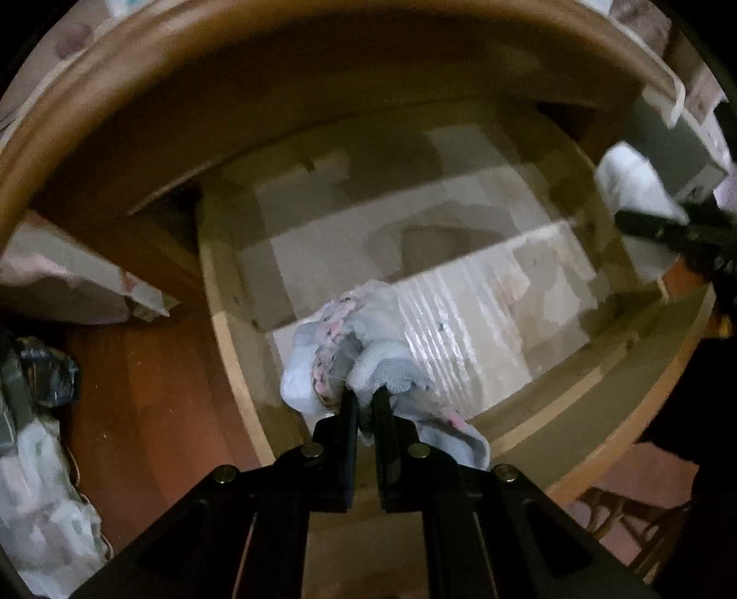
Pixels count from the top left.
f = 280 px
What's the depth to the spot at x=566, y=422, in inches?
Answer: 5.3 in or so.
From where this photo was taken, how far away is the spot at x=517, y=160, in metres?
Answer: Around 0.262 m.
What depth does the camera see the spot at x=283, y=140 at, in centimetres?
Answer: Somewhere near 20.4 cm.
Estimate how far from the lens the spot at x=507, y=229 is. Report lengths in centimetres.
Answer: 23.9 cm from the camera.
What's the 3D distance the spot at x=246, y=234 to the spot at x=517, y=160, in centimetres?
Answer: Straight line: 31.0 cm.
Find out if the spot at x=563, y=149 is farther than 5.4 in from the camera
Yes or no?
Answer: Yes.
